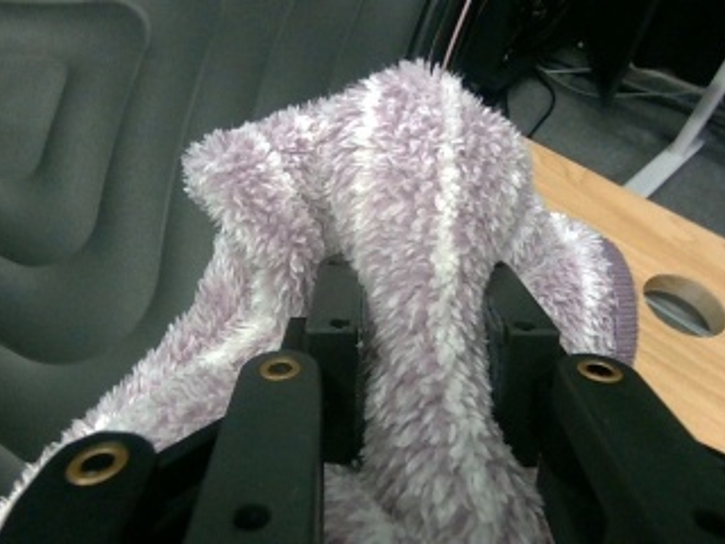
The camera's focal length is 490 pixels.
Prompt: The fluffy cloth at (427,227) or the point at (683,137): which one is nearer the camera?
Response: fluffy cloth at (427,227)

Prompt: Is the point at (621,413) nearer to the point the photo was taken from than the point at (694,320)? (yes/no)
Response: Yes

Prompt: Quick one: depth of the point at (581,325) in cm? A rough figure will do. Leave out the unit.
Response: 10

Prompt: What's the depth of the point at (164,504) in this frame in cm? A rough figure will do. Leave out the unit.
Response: 6

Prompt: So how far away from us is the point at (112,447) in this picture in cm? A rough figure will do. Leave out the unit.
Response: 6

